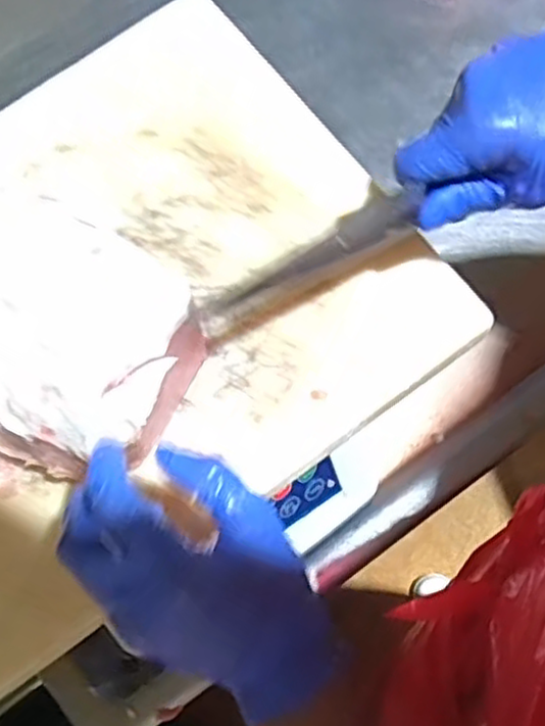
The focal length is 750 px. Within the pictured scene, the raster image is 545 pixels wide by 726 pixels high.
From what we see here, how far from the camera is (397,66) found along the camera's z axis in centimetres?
78.7

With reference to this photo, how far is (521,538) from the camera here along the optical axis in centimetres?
39.1

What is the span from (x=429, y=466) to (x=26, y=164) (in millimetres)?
359

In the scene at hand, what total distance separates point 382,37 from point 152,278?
505mm

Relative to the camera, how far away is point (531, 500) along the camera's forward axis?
39.3 cm

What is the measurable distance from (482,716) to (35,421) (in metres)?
0.280

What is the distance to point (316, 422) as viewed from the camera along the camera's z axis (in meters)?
0.439

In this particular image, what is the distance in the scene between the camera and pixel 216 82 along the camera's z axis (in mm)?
534

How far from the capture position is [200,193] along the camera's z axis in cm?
50.5

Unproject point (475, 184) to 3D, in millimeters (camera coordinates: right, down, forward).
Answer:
(105, -85, 411)

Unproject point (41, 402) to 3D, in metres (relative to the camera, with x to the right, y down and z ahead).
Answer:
(-0.118, 0.025, 0.392)

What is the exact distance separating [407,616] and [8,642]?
0.220 meters

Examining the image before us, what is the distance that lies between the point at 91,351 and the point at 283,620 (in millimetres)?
165

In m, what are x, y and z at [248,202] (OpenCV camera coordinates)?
(-0.014, -0.092, 0.500)

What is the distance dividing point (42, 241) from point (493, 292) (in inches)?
16.04

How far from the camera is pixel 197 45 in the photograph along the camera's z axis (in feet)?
1.789

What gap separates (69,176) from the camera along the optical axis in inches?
20.17

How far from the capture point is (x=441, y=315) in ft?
1.535
